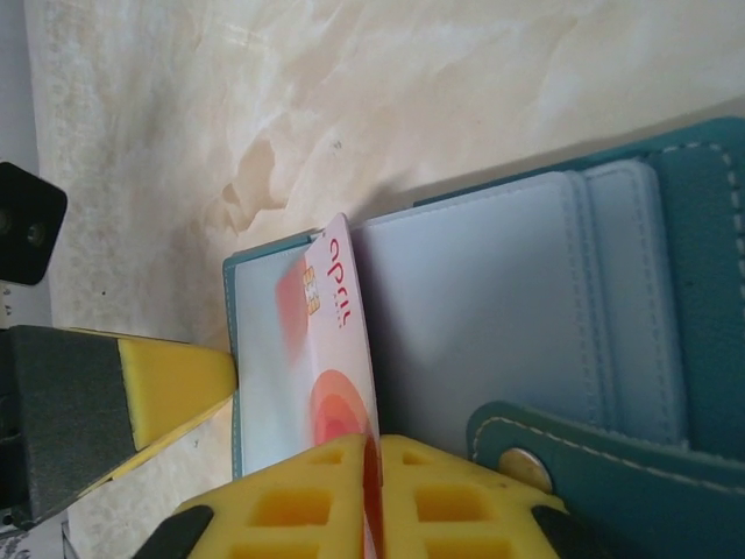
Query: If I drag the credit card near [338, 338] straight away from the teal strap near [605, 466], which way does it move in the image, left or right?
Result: left
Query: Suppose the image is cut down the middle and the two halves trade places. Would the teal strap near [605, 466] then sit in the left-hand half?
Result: yes
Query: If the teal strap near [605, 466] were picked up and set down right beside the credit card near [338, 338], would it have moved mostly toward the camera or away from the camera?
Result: away from the camera
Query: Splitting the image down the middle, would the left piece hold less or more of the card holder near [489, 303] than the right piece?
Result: less
